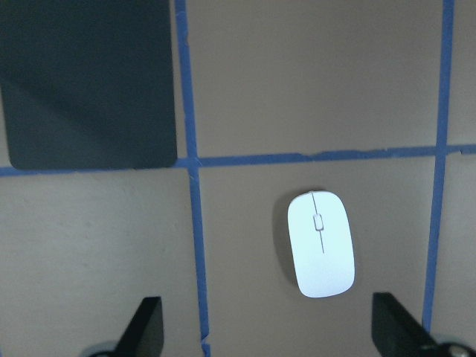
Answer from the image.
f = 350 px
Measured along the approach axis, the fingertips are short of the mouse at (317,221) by 17 cm.
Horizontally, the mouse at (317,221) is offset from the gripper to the right.
